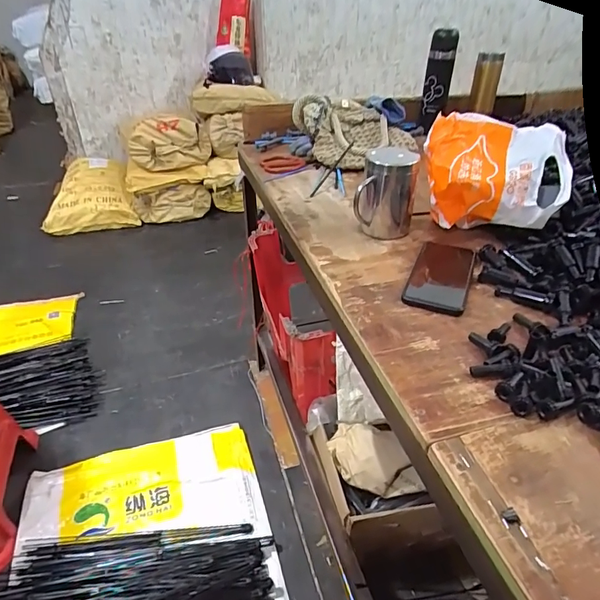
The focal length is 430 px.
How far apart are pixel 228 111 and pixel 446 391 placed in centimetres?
201.6

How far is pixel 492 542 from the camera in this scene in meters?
0.309

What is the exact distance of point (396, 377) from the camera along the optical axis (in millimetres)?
436

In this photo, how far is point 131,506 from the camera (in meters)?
1.068

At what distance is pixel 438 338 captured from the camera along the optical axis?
483 mm

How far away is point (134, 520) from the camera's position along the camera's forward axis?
104.4 cm

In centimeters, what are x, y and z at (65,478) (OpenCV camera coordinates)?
(-60.1, 45.7, 110.6)

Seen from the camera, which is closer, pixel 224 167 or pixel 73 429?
pixel 73 429

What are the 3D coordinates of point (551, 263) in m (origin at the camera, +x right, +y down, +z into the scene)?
(0.331, -0.047, 0.568)

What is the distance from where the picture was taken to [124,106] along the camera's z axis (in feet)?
8.001

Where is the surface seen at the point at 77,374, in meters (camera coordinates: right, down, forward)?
(-0.686, 0.229, 1.331)

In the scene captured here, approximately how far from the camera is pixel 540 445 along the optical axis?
1.221 ft

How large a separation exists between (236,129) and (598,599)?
2189 mm

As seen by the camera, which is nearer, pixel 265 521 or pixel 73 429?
pixel 265 521

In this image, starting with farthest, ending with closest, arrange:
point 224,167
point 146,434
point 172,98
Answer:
point 172,98, point 224,167, point 146,434

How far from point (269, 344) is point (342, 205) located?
645 millimetres

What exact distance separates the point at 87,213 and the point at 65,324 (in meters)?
0.793

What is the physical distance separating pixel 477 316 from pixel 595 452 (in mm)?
189

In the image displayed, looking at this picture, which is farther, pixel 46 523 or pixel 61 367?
pixel 61 367

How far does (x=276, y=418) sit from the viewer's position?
4.149 feet

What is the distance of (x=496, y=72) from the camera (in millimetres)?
1059

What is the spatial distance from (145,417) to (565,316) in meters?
1.145

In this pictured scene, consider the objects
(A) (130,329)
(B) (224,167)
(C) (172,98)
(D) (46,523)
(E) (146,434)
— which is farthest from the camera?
(C) (172,98)
